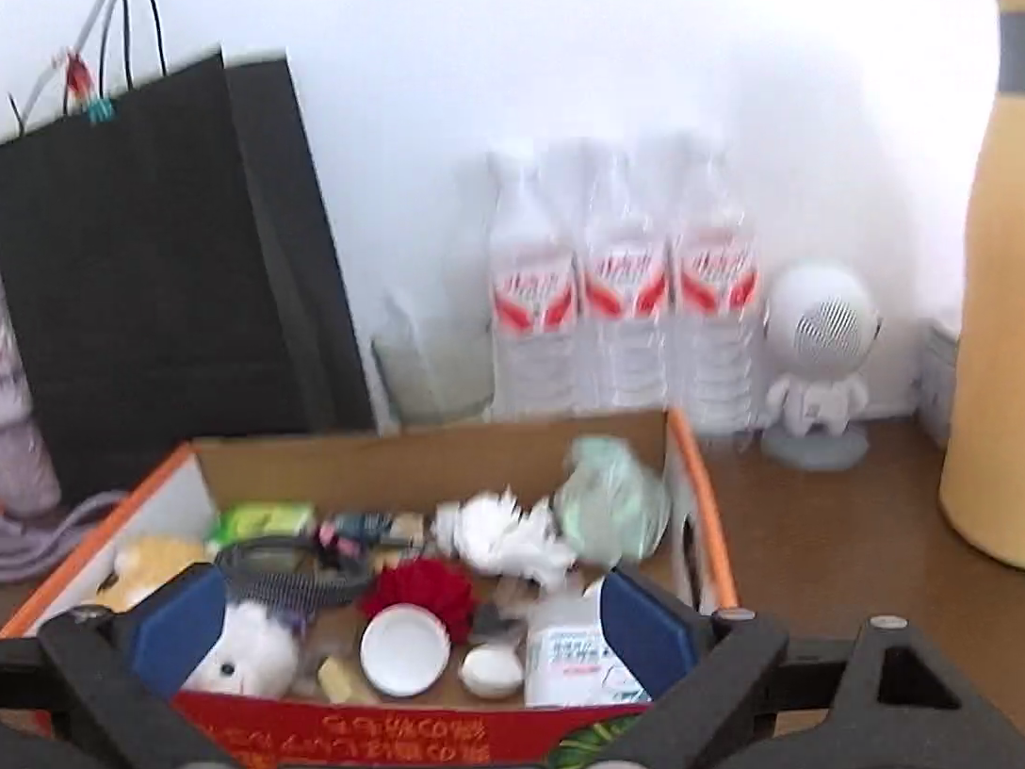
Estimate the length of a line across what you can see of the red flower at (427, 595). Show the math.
Real size ≈ 5.5 cm
Endpoints: (374, 581), (476, 609)
Size in pixels = √((476 − 374)² + (609 − 581)²) = 106 px
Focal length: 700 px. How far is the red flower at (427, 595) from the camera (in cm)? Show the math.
Distance from the camera = focal length × real size ÷ size in pixels = 700 × 5.5 ÷ 106 = 36.3 cm
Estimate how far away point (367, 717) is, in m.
0.230
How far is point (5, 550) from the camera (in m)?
0.513
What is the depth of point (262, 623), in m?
0.326
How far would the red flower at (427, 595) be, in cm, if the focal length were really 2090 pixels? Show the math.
Distance from the camera = focal length × real size ÷ size in pixels = 2090 × 5.5 ÷ 106 = 108.4 cm
